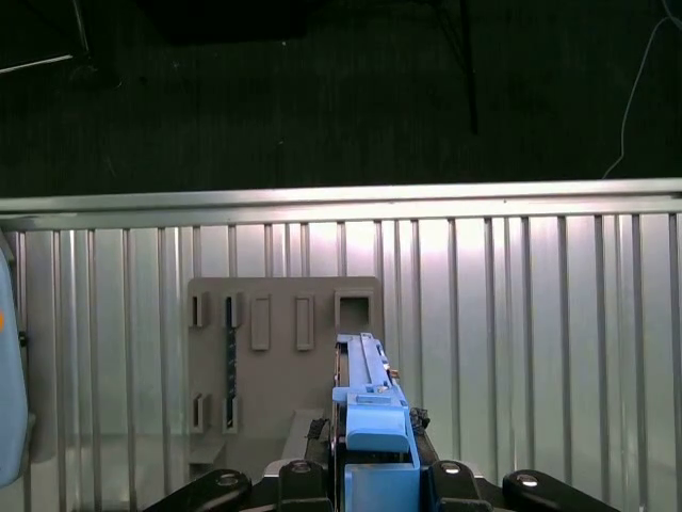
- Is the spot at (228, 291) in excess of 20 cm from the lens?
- yes
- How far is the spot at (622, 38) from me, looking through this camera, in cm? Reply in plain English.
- In this image, the depth of the spot at (622, 38) is roughly 125.4 cm.
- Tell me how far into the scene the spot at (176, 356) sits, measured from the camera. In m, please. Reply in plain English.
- In camera coordinates, the spot at (176, 356) has a depth of 0.458 m.
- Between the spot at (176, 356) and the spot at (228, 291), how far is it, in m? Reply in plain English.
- A straight line from the spot at (228, 291) to the spot at (176, 356) would be 0.097 m long.
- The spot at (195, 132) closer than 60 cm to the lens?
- no
